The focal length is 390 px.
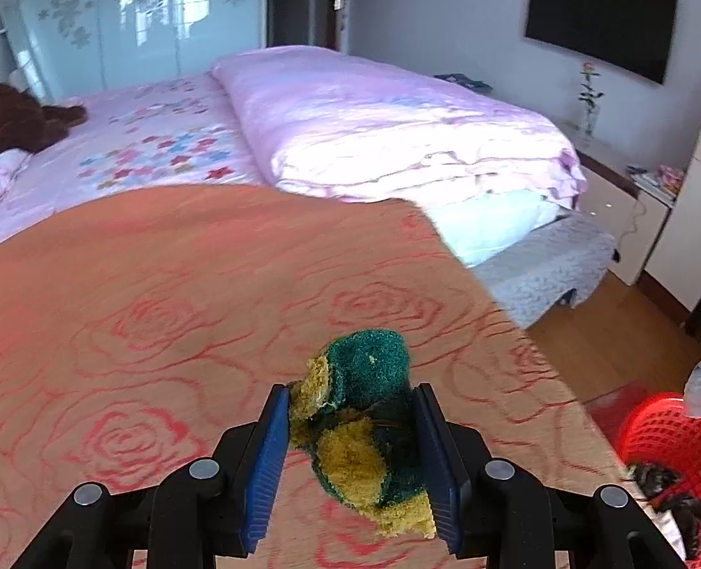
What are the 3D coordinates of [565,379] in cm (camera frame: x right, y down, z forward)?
(60.7, 26.2, 96.8)

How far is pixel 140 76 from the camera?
2750 mm

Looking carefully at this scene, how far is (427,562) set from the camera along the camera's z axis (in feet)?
0.470

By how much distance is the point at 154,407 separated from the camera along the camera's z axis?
7.67 inches

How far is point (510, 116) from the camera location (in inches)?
34.29

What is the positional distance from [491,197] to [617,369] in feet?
2.303

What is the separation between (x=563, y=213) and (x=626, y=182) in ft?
1.727

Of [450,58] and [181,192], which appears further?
[450,58]

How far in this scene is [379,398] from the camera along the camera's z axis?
11.0cm

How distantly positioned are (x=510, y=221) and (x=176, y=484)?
0.933m

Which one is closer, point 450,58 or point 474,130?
point 474,130

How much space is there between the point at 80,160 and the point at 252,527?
1.180 metres

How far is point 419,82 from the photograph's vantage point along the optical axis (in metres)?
1.139

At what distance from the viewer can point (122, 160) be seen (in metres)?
0.845

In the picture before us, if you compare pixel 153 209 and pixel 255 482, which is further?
pixel 153 209

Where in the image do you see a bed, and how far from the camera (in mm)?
(171, 164), 817 mm

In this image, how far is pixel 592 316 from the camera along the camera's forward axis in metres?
1.175

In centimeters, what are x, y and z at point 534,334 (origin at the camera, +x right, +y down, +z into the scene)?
(55.6, 14.6, 109.2)
